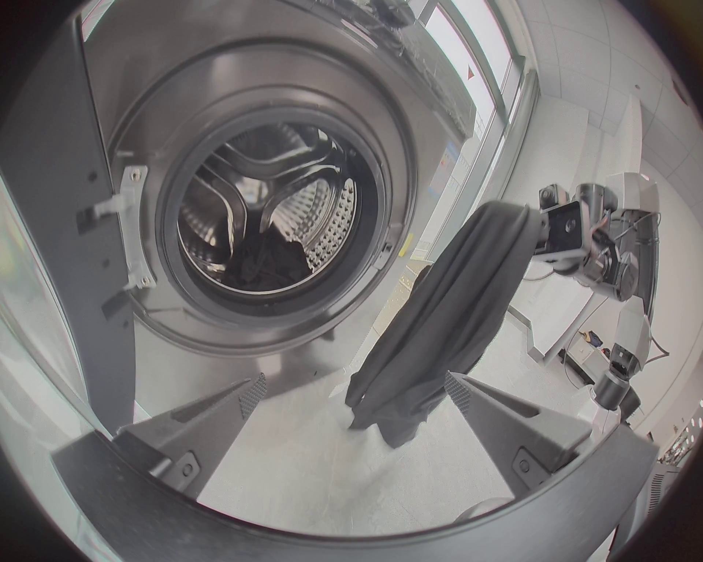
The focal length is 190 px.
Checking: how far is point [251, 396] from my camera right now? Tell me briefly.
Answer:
Maybe 0.084m.
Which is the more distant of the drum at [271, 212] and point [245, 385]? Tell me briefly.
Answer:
the drum at [271, 212]
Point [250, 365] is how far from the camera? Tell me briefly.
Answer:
The depth is 0.326m.
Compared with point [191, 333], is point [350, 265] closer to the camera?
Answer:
No.
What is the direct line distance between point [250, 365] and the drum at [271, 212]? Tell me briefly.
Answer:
Roughly 0.375m.
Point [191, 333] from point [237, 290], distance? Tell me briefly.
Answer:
Best guess: 0.116m.
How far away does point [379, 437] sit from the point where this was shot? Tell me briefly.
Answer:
It's about 0.462m away.
